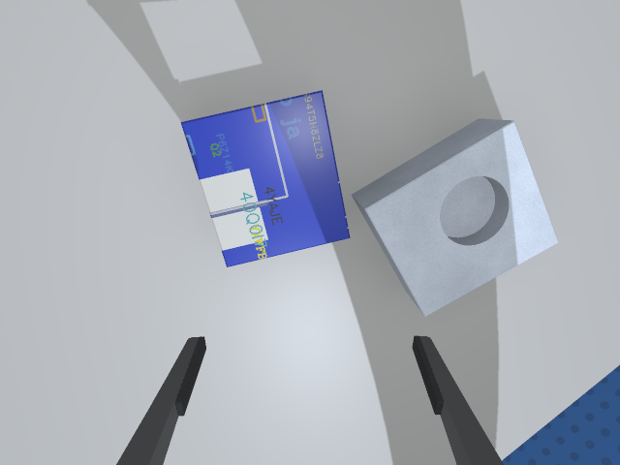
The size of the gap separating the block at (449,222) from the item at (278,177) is 0.3 inches.
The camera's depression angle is 71°.
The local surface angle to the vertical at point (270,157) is 90°.
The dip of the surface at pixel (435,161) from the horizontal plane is 89°.
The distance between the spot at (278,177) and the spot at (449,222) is 3.5 inches.
